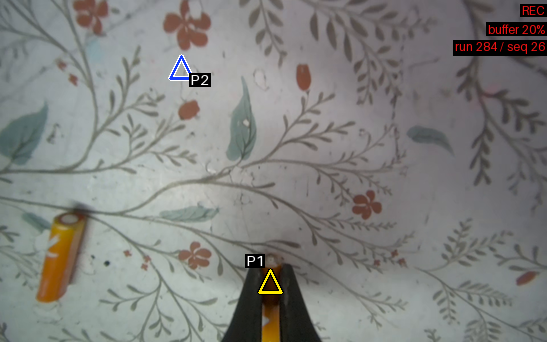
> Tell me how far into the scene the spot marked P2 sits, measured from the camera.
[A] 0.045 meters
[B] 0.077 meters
B
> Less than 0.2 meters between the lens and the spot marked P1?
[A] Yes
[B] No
A
